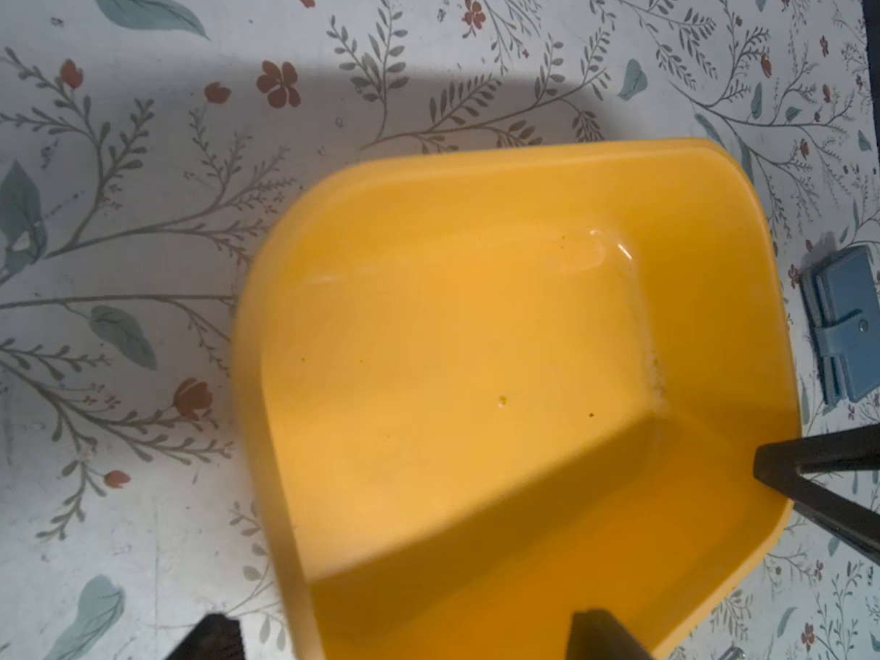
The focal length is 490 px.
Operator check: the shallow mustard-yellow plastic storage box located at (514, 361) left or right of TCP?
right
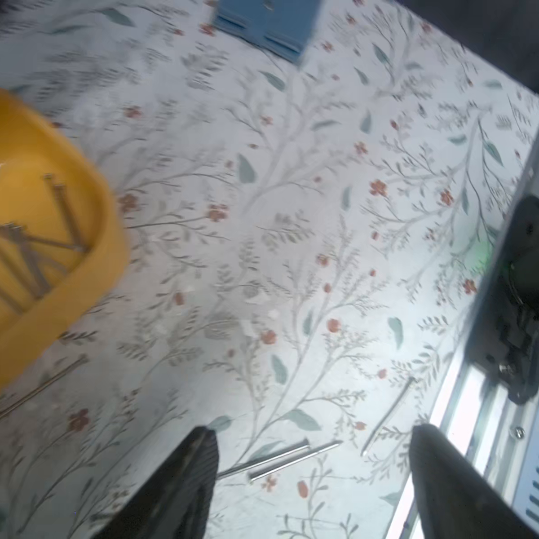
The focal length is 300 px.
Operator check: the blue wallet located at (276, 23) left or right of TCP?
left
